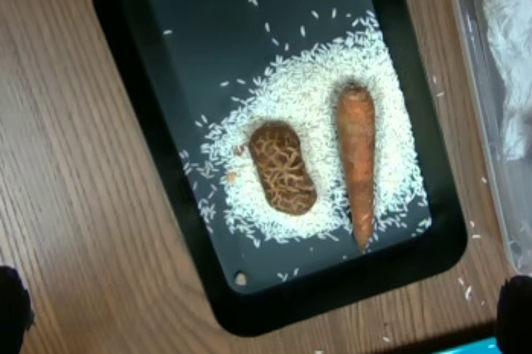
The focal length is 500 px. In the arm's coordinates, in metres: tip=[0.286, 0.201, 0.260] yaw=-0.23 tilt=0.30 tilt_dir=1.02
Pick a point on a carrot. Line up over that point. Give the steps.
Carrot: at (355, 104)
Spot straight below the gripper: (227, 103)
Gap right in the image ≈ 0.086 m
Gap up in the image ≈ 0.003 m
Image right, in the arm's axes = (cos(yaw), sin(yaw)) = (cos(-0.23), sin(-0.23)) = (0.974, -0.228)
Image up, in the arm's axes = (-sin(yaw), cos(yaw)) = (0.228, 0.974)
Move = gap right × image right + gap up × image up = 0.086 × (0.974, -0.228) + 0.003 × (0.228, 0.974) = (0.084, -0.017) m
Target = tip + move = (0.286, 0.201) + (0.084, -0.017) = (0.370, 0.184) m
Distance to move = √(0.084² + (-0.017)²) = 0.086 m
Lined up before moving (within 0.02 m)? 0.086 ≥ 0.02, so no
